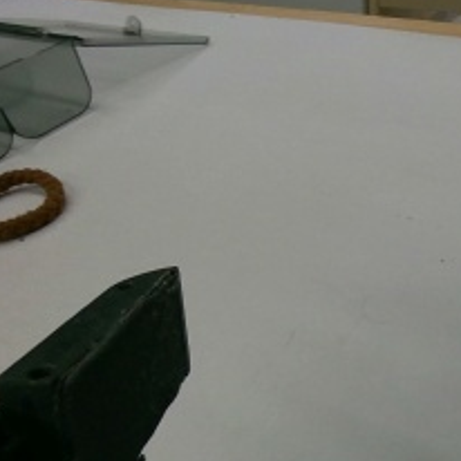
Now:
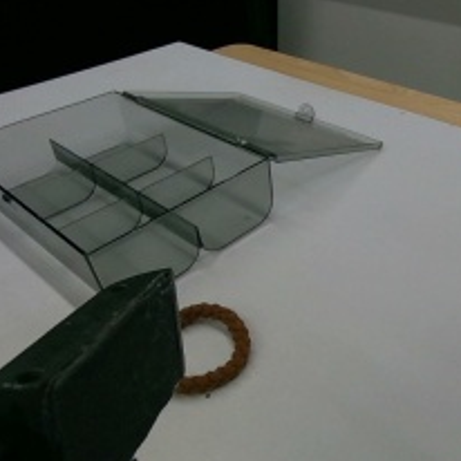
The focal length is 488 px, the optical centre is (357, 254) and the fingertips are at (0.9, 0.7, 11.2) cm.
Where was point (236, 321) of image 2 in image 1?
[46, 177]
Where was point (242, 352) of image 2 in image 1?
[56, 199]
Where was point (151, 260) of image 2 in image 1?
out of view
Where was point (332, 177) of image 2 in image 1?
[158, 71]
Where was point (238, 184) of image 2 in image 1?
[44, 75]
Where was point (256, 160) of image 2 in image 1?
[57, 43]
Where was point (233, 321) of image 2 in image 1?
[44, 177]
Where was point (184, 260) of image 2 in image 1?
out of view
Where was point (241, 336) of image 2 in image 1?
[53, 187]
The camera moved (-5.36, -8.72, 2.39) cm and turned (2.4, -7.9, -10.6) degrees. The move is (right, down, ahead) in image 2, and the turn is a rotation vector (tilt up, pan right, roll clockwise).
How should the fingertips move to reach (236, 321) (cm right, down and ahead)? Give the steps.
In image 1: (46, 177)
Lens distortion: small
With the camera's turn undone = (46, 177) rotated by (-2.4, 7.9, 10.6) degrees = (151, 157)
Shift in y = 157 - 321 = -164 px
Pixels from centre = 157 - 254 = -97 px
Depth = (focal length · move down - pixels from centre · move ahead) / shift = (488 · (-8.72) - (-97) · 2.39) / (-164) = (-4255.36 - (-231.83)) / (-164) = -4023.53 / (-164) = 24.5 cm
Right of the camera = (x - centre x) · depth / focal length = (236 - 357) · 24.5 / 488 = -6.1 cm
Down from the camera = (y - centre y) · depth / focal length = (321 - 254) · 24.5 / 488 = 3.4 cm
Offset = (right, down, depth) - fingertips = (-6.1, 3.4, 24.5) - (0.9, 0.7, 11.2) = (-7.0, 2.7, 13.3) cm
Between the fingers? no
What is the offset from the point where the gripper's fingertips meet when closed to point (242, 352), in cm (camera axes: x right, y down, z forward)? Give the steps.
In image 1: (56, 199)
Lens distortion: small
With the camera's turn undone = (56, 199) rotated by (-2.4, 7.9, 10.6) degrees = (155, 178)
Shift in y = 178 - 352 = -174 px
Pixels from centre = 178 - 254 = -76 px
Depth = (focal length · move down - pixels from centre · move ahead) / shift = (488 · (-8.72) - (-76) · 2.39) / (-174) = (-4255.36 - (-181.64)) / (-174) = -4073.72 / (-174) = 23.4 cm
Right of the camera = (x - centre x) · depth / focal length = (242 - 357) · 23.4 / 488 = -5.5 cm
Down from the camera = (y - centre y) · depth / focal length = (352 - 254) · 23.4 / 488 = 4.7 cm
Offset = (right, down, depth) - fingertips = (-5.5, 4.7, 23.4) - (0.9, 0.7, 11.2) = (-6.4, 4.0, 12.2) cm
Between the fingers? no
